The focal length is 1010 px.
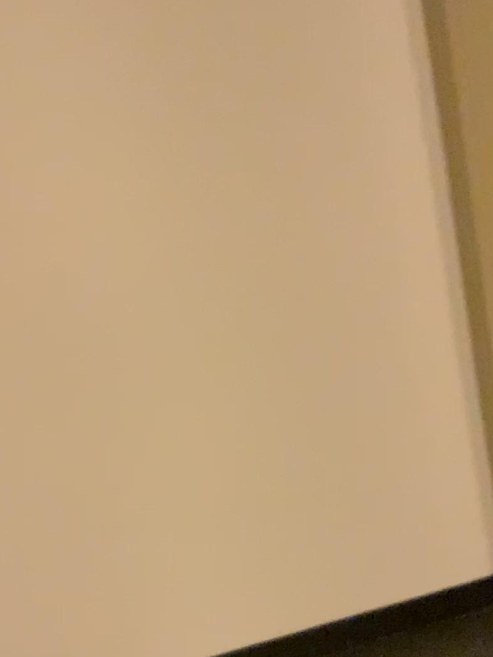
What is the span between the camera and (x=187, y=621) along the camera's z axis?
9.20 feet

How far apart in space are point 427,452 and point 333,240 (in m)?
0.67

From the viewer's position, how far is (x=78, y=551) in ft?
8.86

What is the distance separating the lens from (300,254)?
108 inches

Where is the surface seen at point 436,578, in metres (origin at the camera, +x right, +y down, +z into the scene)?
(0.56, 0.74, 2.95)

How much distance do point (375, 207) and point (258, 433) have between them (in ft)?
2.26

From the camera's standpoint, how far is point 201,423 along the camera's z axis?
2739 mm

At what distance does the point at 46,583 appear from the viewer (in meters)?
2.69

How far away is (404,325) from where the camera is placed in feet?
9.32

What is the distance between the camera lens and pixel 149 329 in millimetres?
2674

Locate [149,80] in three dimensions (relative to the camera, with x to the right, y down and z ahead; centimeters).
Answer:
(-24, -62, 259)

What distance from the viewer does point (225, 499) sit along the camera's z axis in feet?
9.13

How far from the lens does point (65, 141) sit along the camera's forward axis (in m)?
2.56

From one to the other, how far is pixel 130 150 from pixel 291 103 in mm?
435

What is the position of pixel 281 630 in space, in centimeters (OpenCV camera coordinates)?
(10, 88, 288)
